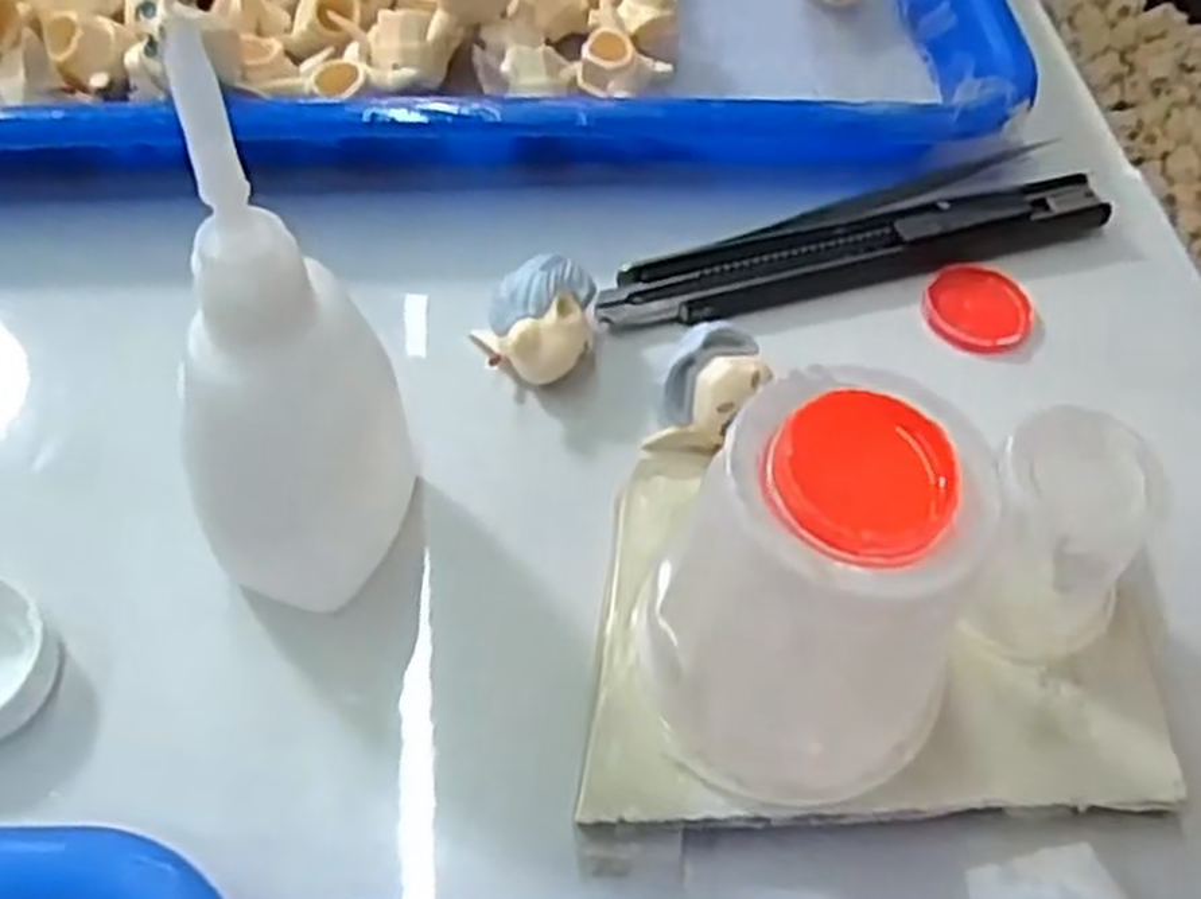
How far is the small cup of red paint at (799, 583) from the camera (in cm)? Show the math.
Edges: (887, 371), (746, 798)
Actual size parallel to the image plane ~ 7.2 cm
Apparent size = sqrt((887 - 746)**2 + (798 - 371)**2) = 450 px
Focal length ~ 1070 px
Depth = focal length * actual size / apparent size = 1070 * 7.2 / 450 = 17.1 cm
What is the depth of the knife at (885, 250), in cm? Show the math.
Edges: (593, 308), (1096, 198)
Actual size parallel to the image plane ~ 12.7 cm
Apparent size = sqrt((1096 - 593)**2 + (308 - 198)**2) = 515 px
Depth = focal length * actual size / apparent size = 1070 * 12.7 / 515 = 26.4 cm
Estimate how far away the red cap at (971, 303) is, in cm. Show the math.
Edges: (921, 309), (1034, 309)
Actual size parallel to the image plane ~ 2.8 cm
Apparent size = 1034 - 921 = 113 px
Depth = focal length * actual size / apparent size = 1070 * 2.8 / 113 = 26.5 cm
